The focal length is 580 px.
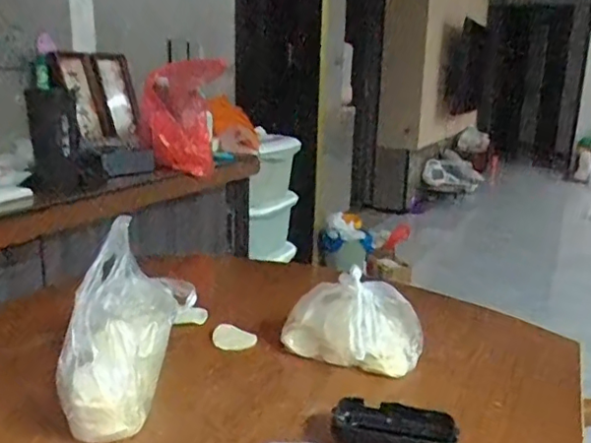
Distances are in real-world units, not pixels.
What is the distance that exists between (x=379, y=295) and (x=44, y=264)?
23.86 inches

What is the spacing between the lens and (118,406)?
0.51 meters

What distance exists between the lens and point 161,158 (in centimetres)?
134.8

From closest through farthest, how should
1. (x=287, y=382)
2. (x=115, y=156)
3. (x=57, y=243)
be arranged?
(x=287, y=382), (x=57, y=243), (x=115, y=156)

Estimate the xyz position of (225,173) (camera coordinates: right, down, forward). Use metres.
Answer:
(-0.188, -0.127, 1.534)

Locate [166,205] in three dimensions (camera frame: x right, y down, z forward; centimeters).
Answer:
(-31.7, -4.0, 142.3)

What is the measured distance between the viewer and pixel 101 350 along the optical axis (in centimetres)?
52.1

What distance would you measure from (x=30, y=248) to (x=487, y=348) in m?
0.73

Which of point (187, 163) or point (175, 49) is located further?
point (175, 49)

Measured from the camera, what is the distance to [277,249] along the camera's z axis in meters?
2.02

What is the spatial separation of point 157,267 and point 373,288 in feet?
2.04

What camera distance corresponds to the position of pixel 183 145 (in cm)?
130.2

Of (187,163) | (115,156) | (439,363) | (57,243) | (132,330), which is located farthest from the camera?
(115,156)

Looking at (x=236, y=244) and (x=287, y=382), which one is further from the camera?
(x=236, y=244)

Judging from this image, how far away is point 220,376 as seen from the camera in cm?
64.1

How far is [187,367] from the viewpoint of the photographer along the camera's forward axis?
0.64 meters

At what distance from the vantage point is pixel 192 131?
132.8 cm

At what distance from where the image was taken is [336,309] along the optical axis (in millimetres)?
682

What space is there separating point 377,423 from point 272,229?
4.724 feet

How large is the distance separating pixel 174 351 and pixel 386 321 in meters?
0.25

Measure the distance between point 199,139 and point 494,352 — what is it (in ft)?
2.80

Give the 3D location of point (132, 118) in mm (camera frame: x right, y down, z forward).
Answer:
(-460, -291, 1627)
